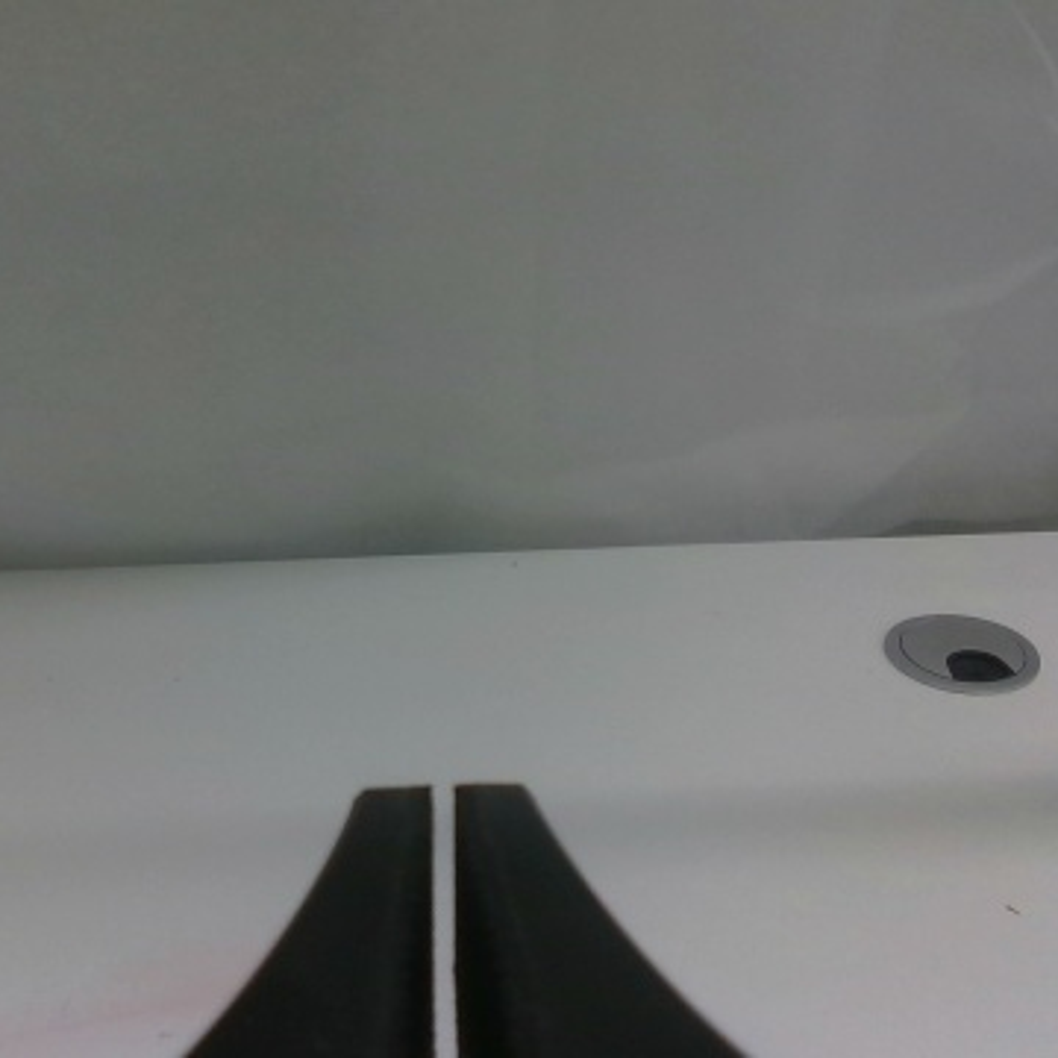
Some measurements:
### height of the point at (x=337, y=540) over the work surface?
about 0 millimeters

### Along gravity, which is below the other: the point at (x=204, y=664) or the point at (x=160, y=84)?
the point at (x=204, y=664)

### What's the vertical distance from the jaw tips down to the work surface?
about 195 millimeters

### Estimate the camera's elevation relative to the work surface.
about 277 millimeters

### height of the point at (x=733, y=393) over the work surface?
about 63 millimeters

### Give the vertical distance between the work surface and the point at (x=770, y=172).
about 161 millimeters

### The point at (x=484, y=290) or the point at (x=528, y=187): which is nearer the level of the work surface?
the point at (x=484, y=290)

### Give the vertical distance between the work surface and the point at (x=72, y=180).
about 176 millimeters

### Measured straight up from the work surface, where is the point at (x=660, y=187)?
about 158 millimeters

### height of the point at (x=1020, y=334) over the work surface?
about 81 millimeters

